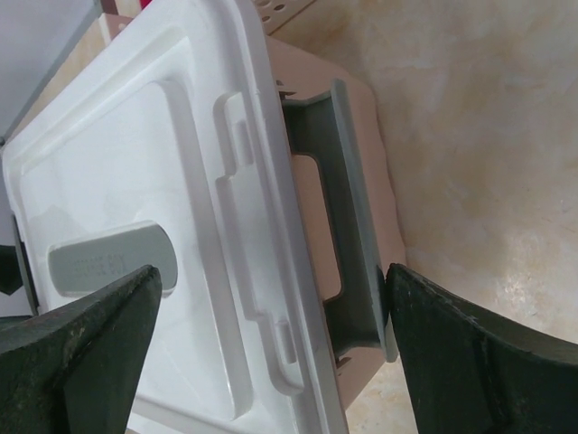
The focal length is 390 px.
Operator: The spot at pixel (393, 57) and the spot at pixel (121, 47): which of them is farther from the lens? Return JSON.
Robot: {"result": "spot at pixel (393, 57)"}
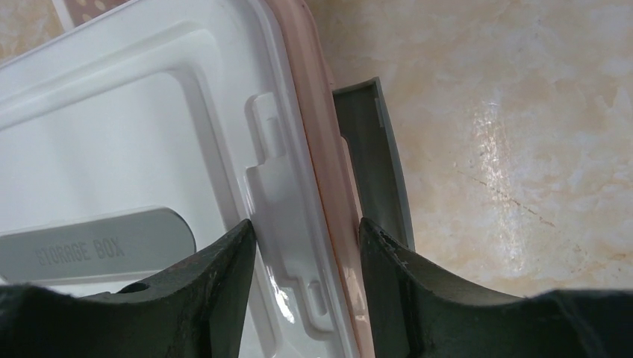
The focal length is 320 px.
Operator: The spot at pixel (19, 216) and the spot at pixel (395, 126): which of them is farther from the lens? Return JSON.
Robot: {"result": "spot at pixel (395, 126)"}
